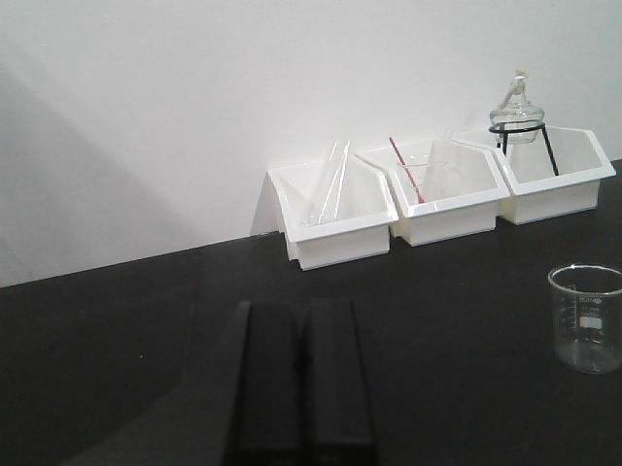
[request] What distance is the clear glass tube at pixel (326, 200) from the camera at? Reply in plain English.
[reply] That's 83.0 centimetres.
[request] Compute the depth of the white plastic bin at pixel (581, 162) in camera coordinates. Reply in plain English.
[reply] The depth is 71.3 centimetres.
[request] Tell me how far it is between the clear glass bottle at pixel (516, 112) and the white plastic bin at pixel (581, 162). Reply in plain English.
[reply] My estimate is 11.9 centimetres.
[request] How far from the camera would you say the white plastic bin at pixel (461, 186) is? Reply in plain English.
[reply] Somewhere near 75.8 centimetres.
